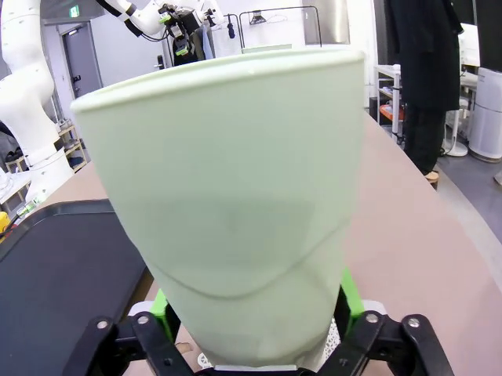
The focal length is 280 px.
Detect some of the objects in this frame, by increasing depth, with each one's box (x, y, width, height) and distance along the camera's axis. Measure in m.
1. white cylindrical appliance: [71, 49, 293, 320], 0.056 m
2. black tray: [0, 200, 146, 176], 0.244 m
3. black coat: [385, 0, 78, 111], 1.289 m
4. white cylindrical appliance: [469, 67, 33, 95], 1.917 m
5. green exit sign: [69, 5, 11, 13], 3.128 m
6. gray door: [63, 24, 39, 74], 3.817 m

